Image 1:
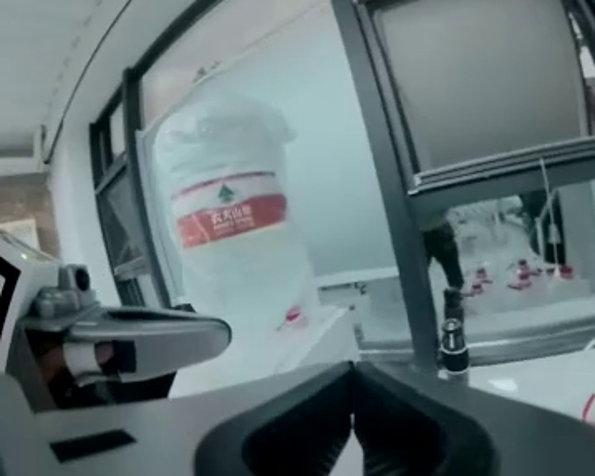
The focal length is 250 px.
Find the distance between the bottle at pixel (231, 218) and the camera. 42 cm.
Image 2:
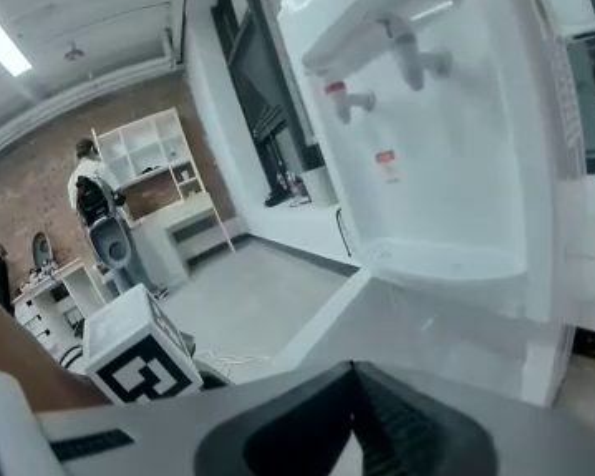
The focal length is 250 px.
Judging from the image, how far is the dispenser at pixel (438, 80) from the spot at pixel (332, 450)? 27 cm.
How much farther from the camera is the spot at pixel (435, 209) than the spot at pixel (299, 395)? 17 cm.
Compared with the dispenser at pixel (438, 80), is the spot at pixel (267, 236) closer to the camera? No.
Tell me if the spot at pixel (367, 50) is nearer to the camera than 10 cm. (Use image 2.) No.
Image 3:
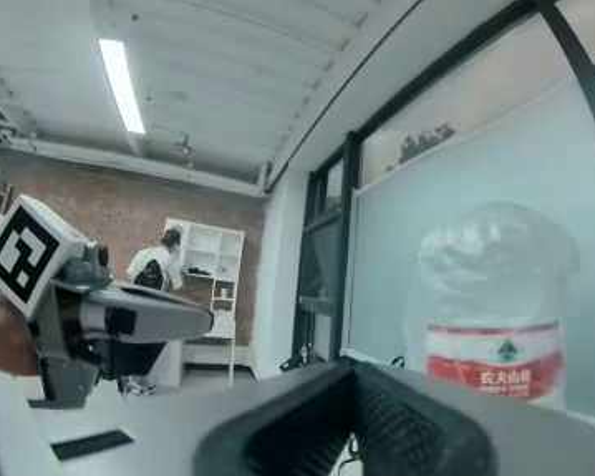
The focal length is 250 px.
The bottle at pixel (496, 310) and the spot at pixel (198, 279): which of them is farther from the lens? The spot at pixel (198, 279).
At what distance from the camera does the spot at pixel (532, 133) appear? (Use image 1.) 59 cm.
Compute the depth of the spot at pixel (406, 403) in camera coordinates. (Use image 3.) 6 cm.
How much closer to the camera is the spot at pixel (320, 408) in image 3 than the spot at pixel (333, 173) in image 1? 89 cm.
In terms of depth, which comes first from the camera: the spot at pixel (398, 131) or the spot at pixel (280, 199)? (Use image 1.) The spot at pixel (280, 199).
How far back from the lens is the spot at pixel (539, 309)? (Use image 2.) 15 cm.
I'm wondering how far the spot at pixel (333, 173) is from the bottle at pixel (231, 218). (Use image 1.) 64 cm.
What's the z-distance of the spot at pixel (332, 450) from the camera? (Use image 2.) 8 cm.
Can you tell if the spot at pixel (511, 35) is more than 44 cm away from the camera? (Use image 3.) Yes.
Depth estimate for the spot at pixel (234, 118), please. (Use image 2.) 246 cm.
